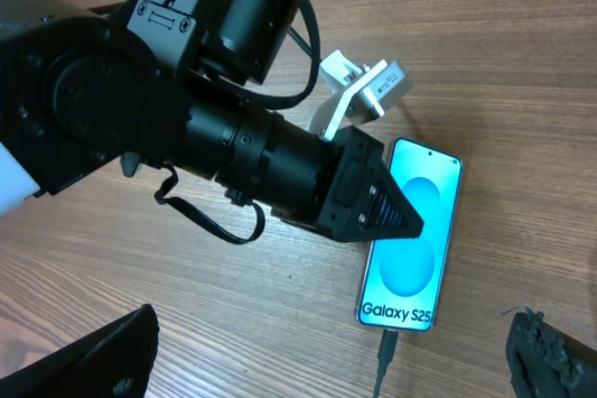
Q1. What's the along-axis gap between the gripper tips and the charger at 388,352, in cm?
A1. 14.3

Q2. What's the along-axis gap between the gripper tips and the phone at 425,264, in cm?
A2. 16.9

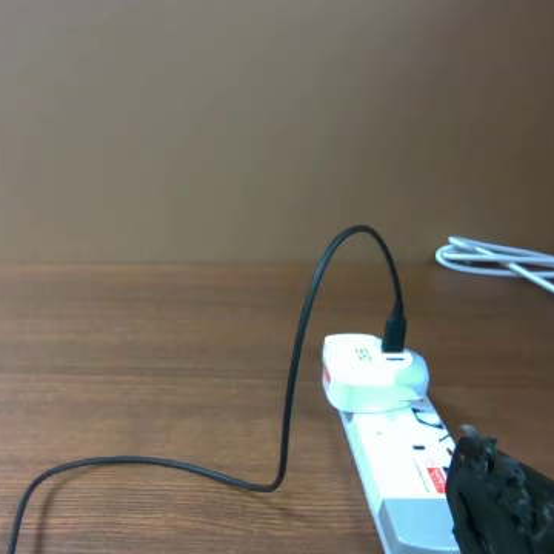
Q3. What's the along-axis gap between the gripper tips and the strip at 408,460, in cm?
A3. 16.3

